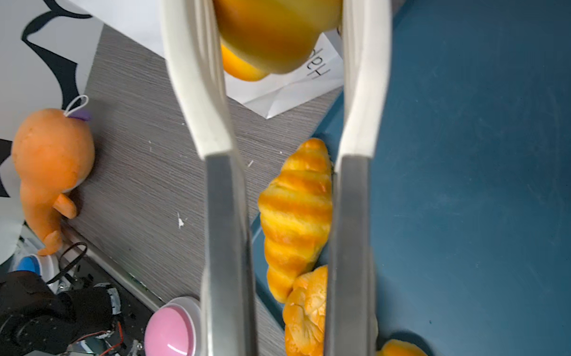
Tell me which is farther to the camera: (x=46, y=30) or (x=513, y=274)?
(x=46, y=30)

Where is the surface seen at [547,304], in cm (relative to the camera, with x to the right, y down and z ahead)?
(18.9, 8.6, 22.1)

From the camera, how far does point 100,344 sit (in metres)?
0.428

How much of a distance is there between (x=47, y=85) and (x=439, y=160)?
67.0 cm

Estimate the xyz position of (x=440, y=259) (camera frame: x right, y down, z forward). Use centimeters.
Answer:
(12.8, 6.4, 25.8)

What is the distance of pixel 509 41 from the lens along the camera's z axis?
10.06 inches

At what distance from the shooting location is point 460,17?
276 millimetres

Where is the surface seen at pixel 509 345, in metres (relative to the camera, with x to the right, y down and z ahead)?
(0.167, 0.118, 0.228)

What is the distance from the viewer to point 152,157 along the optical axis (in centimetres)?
46.4

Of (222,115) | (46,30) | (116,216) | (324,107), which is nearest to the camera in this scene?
(222,115)

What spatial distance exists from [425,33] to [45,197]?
22.37 inches

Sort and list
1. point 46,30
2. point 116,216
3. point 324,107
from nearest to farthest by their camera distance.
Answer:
point 324,107 → point 116,216 → point 46,30

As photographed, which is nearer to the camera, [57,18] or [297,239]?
[297,239]

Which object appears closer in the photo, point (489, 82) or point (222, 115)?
point (222, 115)

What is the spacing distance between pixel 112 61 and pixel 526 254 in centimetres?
61.6

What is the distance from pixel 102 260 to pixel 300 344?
37.0cm

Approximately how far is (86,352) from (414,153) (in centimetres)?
46.6

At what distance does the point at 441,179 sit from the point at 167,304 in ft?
1.074

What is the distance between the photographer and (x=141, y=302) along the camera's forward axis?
1.416 ft

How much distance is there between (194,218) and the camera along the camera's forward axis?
40.7 cm

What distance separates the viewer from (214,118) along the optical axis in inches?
2.36

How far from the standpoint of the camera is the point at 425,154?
274mm

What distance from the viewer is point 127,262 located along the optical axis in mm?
460
